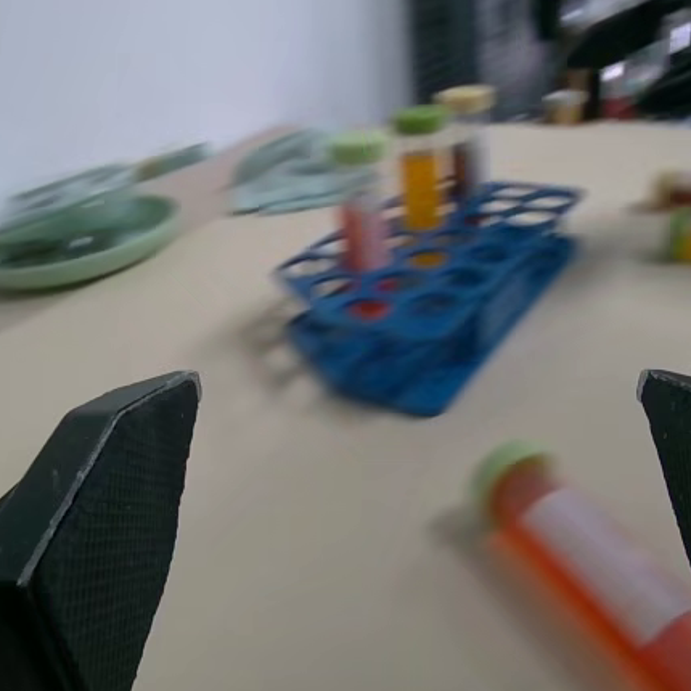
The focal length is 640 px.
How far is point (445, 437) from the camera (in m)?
0.297
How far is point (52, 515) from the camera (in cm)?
6.1
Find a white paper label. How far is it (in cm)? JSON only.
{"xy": [616, 572], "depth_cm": 19.0}
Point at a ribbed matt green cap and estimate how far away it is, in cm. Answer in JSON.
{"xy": [502, 460], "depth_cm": 23.5}
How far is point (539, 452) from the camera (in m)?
0.235
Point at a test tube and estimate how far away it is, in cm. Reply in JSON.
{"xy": [420, 122], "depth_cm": 38.1}
